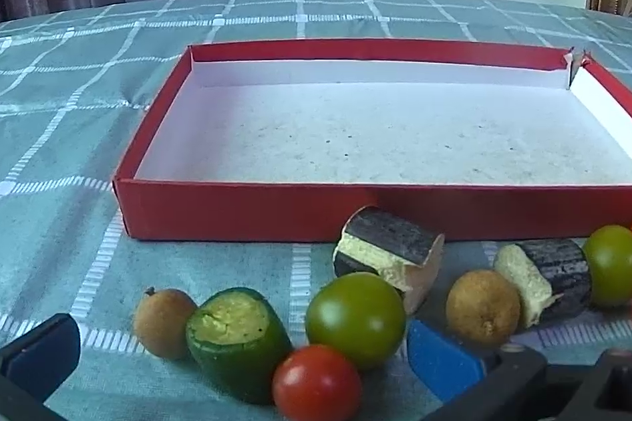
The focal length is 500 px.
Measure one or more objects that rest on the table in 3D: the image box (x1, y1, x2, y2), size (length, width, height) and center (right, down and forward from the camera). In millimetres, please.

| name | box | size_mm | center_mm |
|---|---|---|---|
| cucumber piece | [185, 287, 292, 405] | [31, 28, 27] | [-25, 48, 159] |

